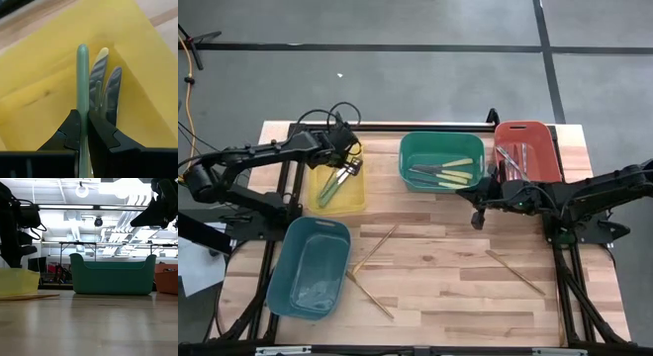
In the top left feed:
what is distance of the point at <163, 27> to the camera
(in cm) 18.0 centimeters.
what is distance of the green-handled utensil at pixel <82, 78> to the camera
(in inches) 4.1 inches.
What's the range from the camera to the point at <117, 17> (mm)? 181 millimeters.
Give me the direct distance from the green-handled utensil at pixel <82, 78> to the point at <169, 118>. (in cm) 11.6 centimeters.
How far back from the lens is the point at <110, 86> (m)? 0.166 meters.
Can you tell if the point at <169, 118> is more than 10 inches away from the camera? Nope.
